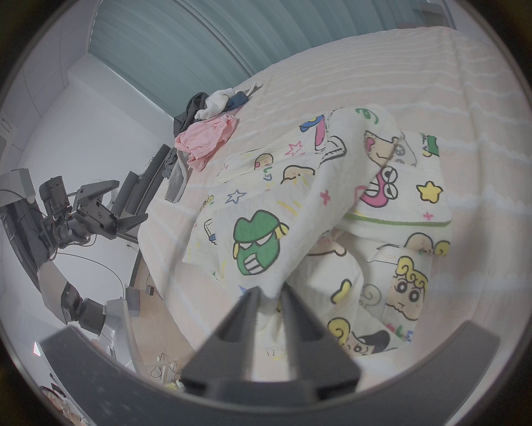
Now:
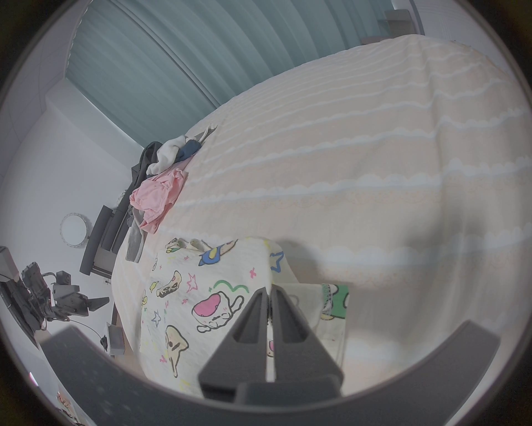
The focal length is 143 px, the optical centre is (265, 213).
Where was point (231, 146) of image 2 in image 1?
[290, 92]
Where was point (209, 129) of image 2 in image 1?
[255, 86]
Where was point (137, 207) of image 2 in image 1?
[182, 149]
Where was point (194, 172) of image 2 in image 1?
[248, 115]
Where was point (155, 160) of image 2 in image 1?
[204, 107]
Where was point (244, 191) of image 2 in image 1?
[320, 111]
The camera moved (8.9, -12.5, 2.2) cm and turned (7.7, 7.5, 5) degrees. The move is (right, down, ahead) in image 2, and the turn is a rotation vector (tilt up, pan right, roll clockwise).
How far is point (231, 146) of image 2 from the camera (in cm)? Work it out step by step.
In image 1: (290, 92)
Lens distortion: too large to triangulate
Depth ≈ 36.2 cm
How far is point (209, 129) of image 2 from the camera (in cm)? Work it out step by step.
In image 1: (255, 86)
Lens distortion: too large to triangulate
Depth ≈ 59.3 cm
